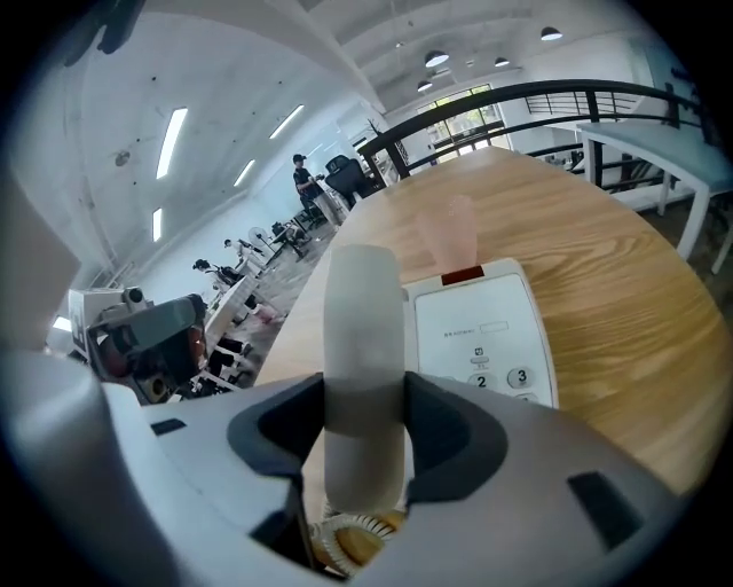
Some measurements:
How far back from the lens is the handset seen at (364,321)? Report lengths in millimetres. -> approximately 88 mm
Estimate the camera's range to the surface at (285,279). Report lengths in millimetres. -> approximately 3476 mm
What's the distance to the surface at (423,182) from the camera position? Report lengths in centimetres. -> approximately 61.2 cm
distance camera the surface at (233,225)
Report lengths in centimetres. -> approximately 473.1 cm
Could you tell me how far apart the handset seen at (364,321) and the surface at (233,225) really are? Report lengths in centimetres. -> approximately 680.0 cm
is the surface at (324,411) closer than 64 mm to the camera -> no
